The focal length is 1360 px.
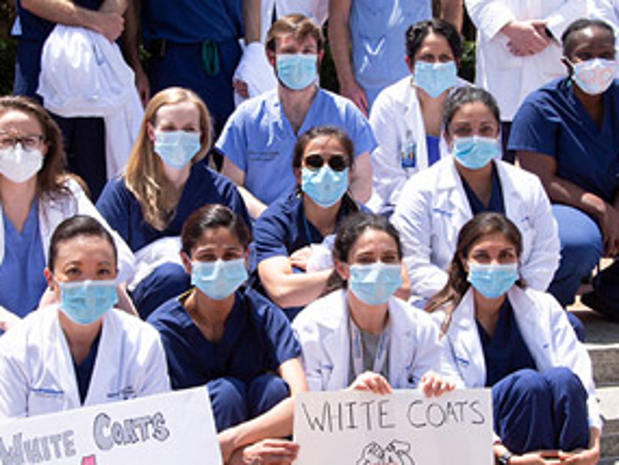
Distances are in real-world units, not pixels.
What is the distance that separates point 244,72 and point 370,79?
0.80 m

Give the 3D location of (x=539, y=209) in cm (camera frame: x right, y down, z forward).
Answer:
(98, -10, 586)

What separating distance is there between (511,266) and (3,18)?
2082 cm

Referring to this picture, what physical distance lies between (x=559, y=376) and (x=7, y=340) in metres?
1.96

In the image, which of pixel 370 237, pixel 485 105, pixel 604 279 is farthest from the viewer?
pixel 604 279

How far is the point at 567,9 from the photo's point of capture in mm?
7418

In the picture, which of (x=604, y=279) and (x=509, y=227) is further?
(x=604, y=279)

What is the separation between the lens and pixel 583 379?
5071mm

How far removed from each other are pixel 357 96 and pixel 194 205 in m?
1.99

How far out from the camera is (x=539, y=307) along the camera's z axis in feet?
17.2

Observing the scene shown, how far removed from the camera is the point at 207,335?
4.92 m

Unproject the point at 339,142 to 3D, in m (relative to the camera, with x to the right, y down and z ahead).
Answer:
(0.12, -0.37, 5.58)

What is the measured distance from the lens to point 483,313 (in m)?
5.25

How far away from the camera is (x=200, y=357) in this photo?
489 centimetres

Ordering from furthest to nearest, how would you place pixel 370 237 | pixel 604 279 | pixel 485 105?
pixel 604 279, pixel 485 105, pixel 370 237

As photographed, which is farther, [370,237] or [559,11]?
[559,11]

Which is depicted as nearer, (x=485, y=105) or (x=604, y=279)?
(x=485, y=105)

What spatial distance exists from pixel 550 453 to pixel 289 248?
142cm

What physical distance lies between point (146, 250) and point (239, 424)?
3.68 ft

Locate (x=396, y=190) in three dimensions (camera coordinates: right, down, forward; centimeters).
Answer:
(42, -20, 664)

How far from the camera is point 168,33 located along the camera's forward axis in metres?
6.97

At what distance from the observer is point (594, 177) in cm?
675

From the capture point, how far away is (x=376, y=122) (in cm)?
677
